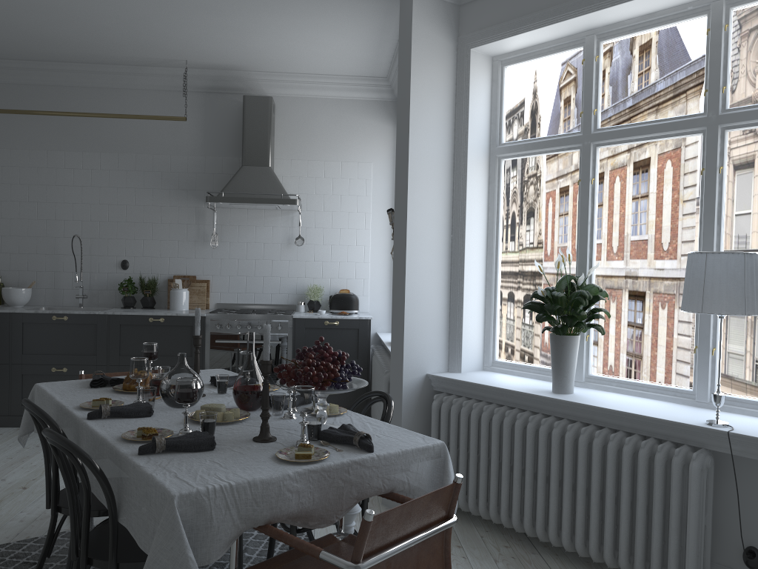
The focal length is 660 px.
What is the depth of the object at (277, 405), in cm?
285.3
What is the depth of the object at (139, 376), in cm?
297.7
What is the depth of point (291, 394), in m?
2.765
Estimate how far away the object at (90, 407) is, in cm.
293.1
